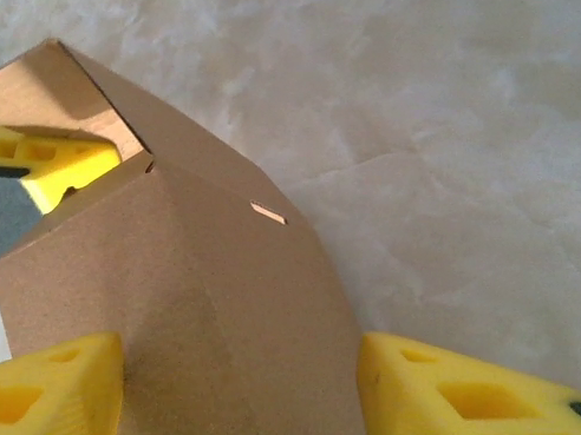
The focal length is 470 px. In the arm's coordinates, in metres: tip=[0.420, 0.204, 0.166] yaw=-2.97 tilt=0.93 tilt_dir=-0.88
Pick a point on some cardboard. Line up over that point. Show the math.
Cardboard: pixel (183, 252)
Where the gripper would land: (243, 355)
Offset right in the picture: about -0.005 m
Offset up in the picture: about 0.020 m
Picture right, in the arm's axes = (cos(yaw), sin(yaw)) = (cos(-2.97), sin(-2.97)) = (-0.985, -0.171)
Picture up, in the arm's axes = (-sin(yaw), cos(yaw)) = (0.171, -0.985)
Move = offset right * picture right + offset up * picture up = -0.005 * (-0.985, -0.171) + 0.020 * (0.171, -0.985) = (0.008, -0.019) m
Target = tip + move = (0.420, 0.204) + (0.008, -0.019) = (0.428, 0.185) m
Length of the move = sqrt(0.008^2 + (-0.019)^2) = 0.021 m
Lined up before the move (within 0.02 m)? 0.021 >= 0.02, so no
